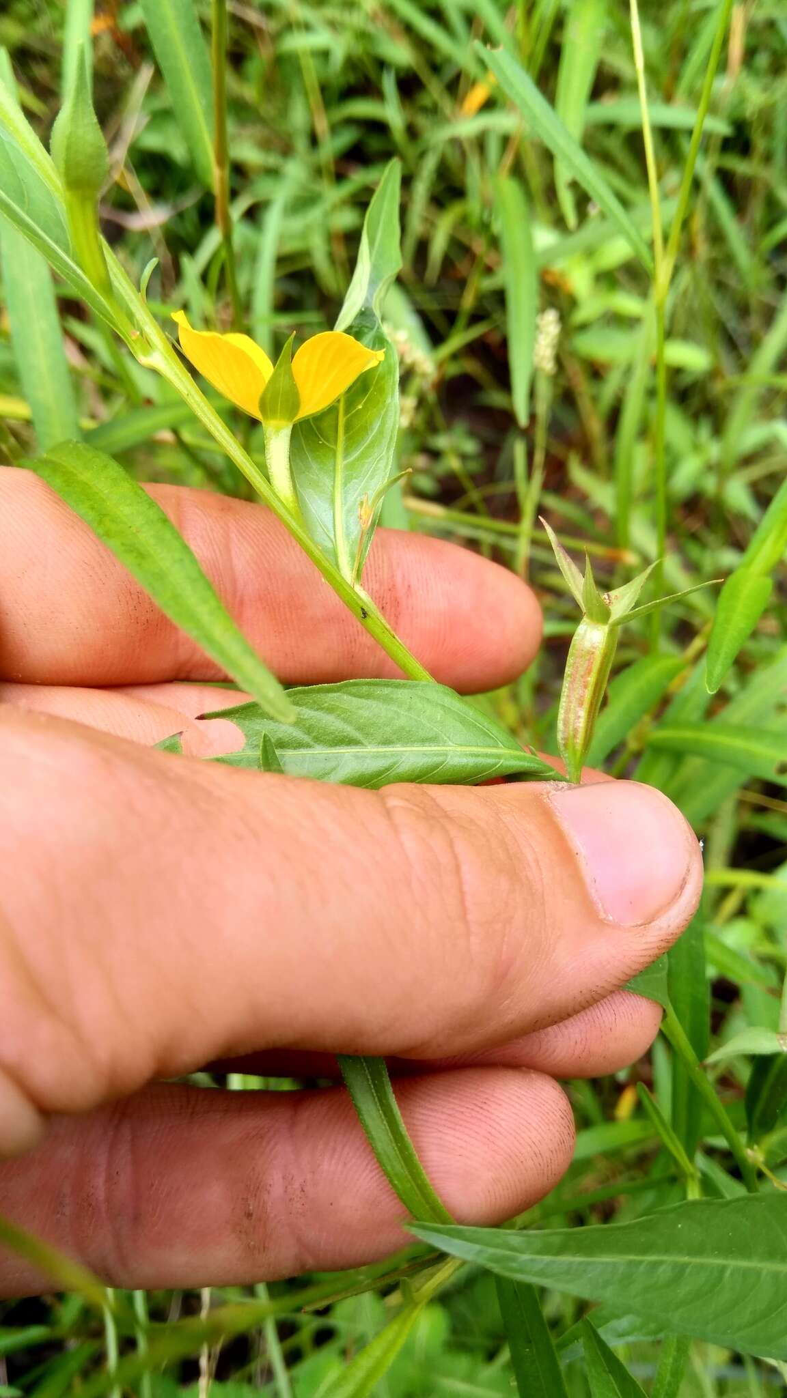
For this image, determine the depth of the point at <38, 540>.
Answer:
~5.6 inches
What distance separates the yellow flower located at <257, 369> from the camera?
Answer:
~4.1 inches
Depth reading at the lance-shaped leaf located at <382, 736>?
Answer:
~4.2 inches
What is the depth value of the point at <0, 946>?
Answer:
~3.4 inches
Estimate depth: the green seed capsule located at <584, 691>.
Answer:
~4.4 inches
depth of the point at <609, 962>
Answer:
~4.4 inches
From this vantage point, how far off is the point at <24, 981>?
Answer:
~3.5 inches
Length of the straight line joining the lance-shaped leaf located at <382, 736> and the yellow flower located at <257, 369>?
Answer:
~1.3 inches
